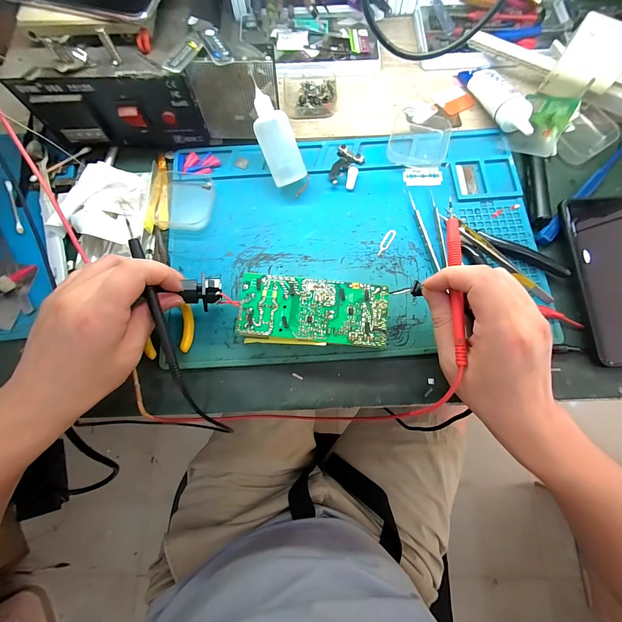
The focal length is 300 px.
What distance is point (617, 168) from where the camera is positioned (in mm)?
325

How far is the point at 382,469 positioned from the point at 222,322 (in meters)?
0.37

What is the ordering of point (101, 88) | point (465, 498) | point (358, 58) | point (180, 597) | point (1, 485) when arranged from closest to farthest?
point (1, 485), point (101, 88), point (180, 597), point (358, 58), point (465, 498)

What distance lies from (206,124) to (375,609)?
0.51 m

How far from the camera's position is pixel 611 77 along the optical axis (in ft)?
1.01

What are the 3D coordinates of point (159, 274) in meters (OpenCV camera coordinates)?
(-0.112, -0.027, 0.218)

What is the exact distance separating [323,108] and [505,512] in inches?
44.44

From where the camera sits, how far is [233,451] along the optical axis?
0.43 meters

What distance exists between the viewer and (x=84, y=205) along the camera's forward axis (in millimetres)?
298

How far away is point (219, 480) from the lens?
41.2cm

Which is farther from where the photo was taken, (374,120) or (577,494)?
(374,120)

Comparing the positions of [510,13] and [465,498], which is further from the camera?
[465,498]

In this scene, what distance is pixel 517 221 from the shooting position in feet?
1.02

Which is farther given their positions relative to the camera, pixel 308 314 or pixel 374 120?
pixel 374 120

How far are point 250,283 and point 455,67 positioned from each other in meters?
0.38

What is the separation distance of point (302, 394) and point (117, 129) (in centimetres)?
33.4

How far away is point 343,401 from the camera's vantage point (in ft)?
0.88

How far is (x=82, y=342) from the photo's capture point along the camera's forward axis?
0.622 ft

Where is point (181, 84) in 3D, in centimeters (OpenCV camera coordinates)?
(-11.9, -20.8, 27.2)

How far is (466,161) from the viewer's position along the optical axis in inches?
12.95

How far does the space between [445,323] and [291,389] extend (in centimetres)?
14.4

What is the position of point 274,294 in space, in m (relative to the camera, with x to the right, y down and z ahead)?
(-0.033, -0.015, 0.268)

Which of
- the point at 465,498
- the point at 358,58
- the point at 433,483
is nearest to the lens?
the point at 358,58
